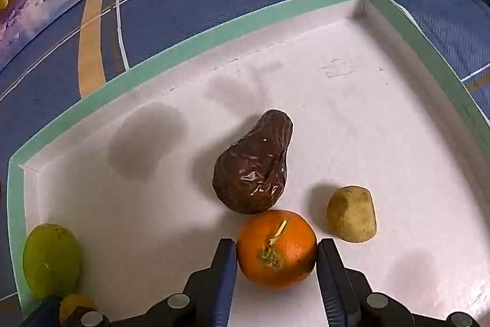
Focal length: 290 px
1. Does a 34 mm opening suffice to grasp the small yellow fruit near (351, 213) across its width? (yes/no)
Yes
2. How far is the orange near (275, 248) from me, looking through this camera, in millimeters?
110
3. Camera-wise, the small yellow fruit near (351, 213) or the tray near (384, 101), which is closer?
small yellow fruit
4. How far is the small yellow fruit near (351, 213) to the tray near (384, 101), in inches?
3.0
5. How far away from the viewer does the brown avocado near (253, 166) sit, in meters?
0.121
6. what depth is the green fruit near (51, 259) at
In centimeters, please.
12.1
